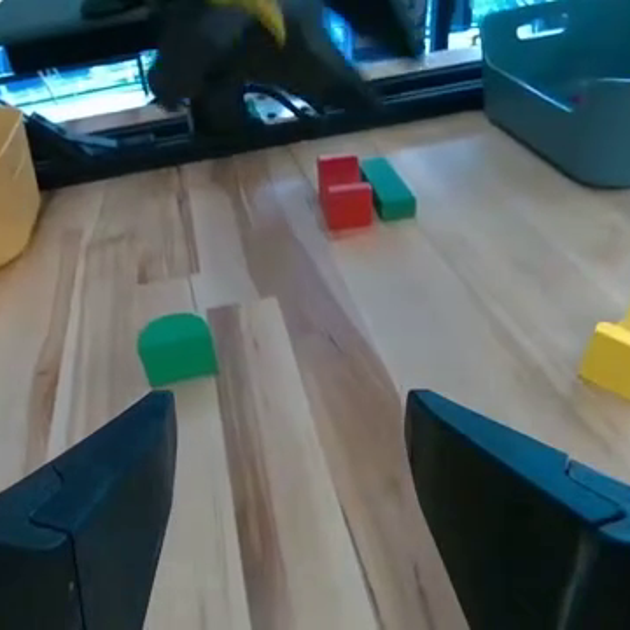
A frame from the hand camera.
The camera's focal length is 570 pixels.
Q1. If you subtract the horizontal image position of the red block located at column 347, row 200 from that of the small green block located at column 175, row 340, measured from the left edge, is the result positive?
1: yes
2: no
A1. 2

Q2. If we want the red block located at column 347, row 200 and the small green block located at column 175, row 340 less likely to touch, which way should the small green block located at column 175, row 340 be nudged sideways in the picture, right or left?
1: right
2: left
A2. 2

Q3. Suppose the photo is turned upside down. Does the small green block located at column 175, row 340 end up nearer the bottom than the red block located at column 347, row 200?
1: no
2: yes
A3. 1

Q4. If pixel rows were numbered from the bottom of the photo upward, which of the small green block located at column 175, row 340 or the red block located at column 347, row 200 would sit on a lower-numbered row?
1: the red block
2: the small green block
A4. 2

